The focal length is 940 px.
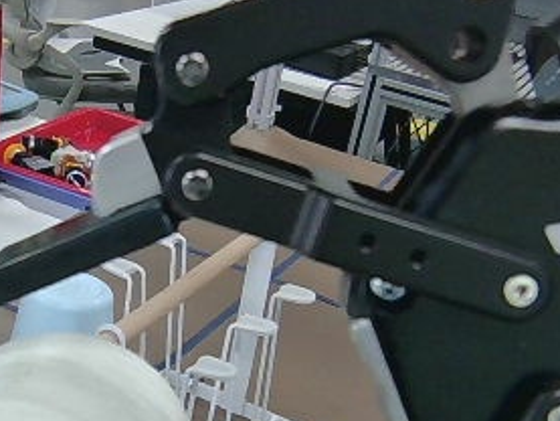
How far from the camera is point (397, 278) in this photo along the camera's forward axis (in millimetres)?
168

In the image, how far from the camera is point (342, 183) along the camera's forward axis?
7.21 inches

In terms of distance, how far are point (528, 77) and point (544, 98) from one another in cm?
1.9

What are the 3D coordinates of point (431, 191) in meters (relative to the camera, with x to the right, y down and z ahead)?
(0.027, -0.003, 0.173)

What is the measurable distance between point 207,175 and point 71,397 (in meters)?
0.046

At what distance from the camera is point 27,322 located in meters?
0.568

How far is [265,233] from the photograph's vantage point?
0.168 metres

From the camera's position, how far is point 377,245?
0.167m

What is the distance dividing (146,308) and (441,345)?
0.382 meters

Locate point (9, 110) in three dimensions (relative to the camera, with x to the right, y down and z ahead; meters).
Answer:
(-0.430, -0.161, 1.472)

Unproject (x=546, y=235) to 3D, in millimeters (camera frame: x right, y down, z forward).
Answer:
(46, 5, 171)

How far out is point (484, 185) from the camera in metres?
0.171

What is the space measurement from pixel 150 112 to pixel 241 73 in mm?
18

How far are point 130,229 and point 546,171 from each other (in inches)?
2.88

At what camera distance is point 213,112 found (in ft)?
0.559

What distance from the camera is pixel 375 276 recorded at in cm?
16.8

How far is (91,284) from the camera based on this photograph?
1.931 feet
